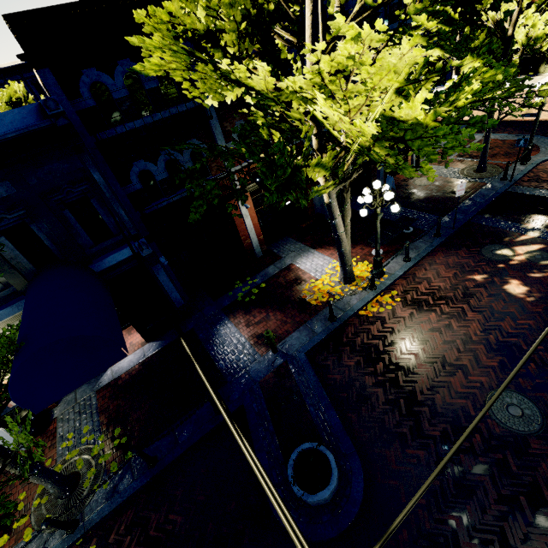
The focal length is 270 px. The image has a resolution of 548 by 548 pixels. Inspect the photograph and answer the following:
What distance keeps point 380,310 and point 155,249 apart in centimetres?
843

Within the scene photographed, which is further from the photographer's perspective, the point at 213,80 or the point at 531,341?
the point at 531,341

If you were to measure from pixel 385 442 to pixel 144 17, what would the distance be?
996 cm

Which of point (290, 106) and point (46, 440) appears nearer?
point (290, 106)

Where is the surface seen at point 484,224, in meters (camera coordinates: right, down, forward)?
(8.68, -2.03, 11.32)

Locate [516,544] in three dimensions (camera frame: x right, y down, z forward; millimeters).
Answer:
(4194, 4668, 4734)

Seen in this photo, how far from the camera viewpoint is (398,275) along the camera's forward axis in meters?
10.1

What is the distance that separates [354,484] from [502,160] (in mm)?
17483

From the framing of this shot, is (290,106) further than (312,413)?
No

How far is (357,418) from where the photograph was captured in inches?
271

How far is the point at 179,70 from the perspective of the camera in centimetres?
487

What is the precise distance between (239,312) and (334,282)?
3.88 meters

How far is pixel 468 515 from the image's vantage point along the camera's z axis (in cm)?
514

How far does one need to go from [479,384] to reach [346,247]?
516 cm

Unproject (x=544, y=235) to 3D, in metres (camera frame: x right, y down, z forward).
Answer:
(9.89, -1.39, 10.03)

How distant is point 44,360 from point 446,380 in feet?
29.6

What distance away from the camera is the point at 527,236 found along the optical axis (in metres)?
10.2

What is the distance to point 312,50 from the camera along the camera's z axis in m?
5.59

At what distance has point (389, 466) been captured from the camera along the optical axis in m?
5.98

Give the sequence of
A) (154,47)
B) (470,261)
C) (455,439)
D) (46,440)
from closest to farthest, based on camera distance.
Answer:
(154,47), (455,439), (46,440), (470,261)

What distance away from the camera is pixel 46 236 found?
7672 mm

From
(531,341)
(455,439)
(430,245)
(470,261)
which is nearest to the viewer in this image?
(455,439)

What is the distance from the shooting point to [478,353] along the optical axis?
738 centimetres
